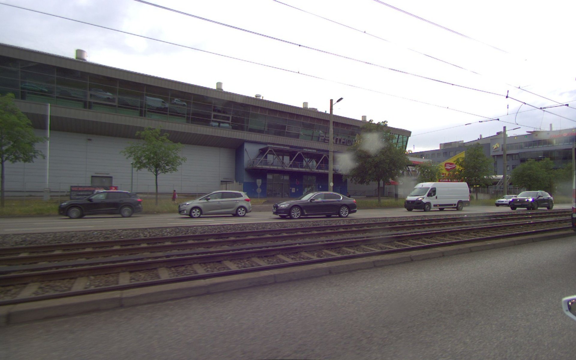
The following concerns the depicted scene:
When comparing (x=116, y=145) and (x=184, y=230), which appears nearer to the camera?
(x=184, y=230)

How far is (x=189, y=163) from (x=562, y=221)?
44598mm

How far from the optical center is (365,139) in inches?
1311

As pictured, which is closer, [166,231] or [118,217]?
[166,231]

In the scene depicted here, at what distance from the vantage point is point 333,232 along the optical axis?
1004cm

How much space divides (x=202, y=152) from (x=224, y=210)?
31.1 m

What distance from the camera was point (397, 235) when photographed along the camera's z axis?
30.4 ft

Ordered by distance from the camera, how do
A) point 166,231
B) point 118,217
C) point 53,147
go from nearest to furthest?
point 166,231 → point 118,217 → point 53,147

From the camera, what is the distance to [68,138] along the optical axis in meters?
37.5

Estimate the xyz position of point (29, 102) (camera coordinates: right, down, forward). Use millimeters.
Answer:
(-28511, -8324, 32253)

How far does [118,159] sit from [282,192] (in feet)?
82.4

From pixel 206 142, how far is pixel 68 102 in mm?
17870

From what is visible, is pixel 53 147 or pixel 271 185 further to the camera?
pixel 271 185

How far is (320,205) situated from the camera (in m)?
16.3

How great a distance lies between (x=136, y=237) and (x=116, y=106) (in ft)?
114

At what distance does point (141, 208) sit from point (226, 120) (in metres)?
27.9

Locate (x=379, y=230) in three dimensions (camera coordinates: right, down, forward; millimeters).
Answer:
(3208, 1665, 10670)

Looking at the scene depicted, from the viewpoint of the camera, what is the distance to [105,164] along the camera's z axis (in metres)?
39.6

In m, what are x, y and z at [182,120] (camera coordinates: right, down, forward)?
(-15.12, -8.34, 41.39)

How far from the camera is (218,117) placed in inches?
1739

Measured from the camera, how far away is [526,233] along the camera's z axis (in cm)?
841

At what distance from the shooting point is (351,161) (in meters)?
37.6

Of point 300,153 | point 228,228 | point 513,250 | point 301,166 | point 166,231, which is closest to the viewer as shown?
point 513,250
